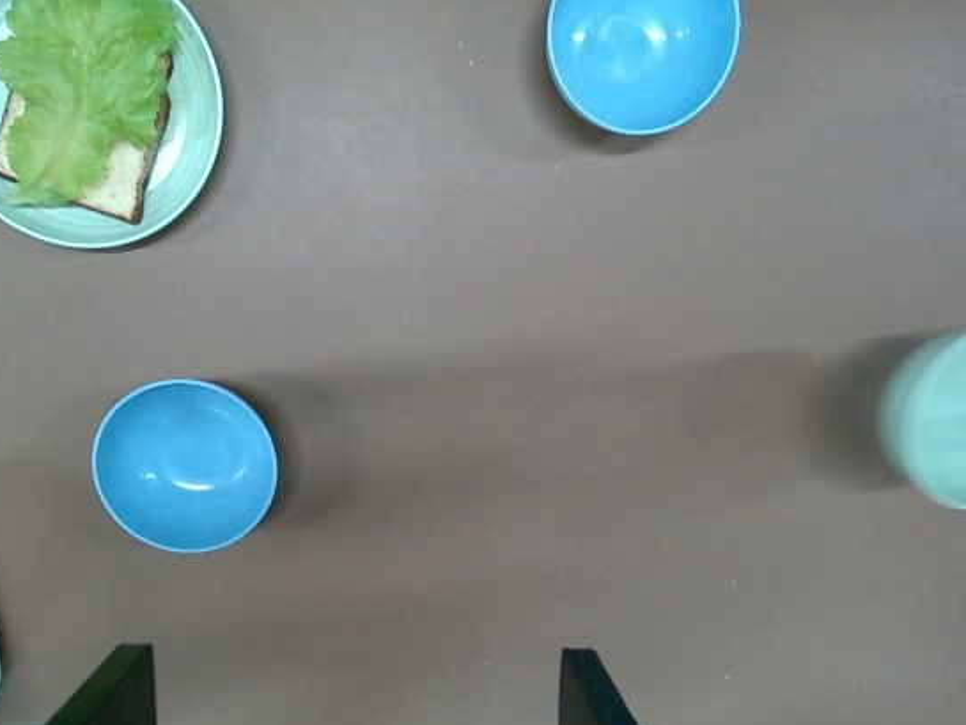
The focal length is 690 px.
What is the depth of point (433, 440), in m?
0.566
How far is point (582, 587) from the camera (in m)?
0.605
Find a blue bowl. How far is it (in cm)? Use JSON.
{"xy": [640, 39], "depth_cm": 49.9}
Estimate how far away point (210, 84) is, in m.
0.475
